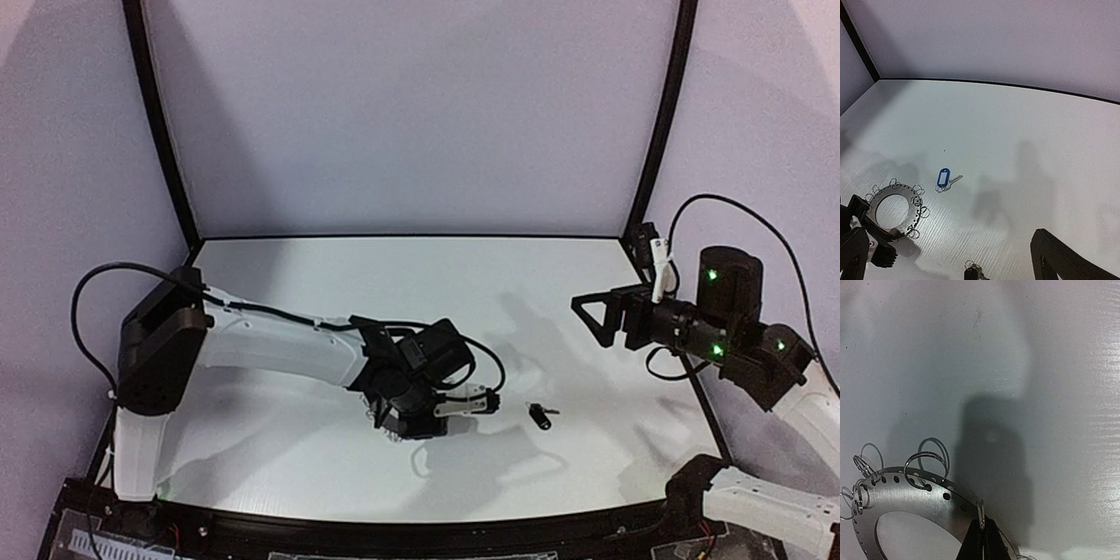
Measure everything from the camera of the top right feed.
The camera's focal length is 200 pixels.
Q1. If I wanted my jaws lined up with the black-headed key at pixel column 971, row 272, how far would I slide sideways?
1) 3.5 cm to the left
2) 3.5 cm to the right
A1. 2

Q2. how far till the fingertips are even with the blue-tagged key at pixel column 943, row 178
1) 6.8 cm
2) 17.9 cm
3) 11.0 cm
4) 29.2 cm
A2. 4

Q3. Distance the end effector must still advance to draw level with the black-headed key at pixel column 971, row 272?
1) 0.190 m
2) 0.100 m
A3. 2

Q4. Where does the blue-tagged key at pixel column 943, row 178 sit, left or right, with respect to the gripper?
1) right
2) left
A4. 2

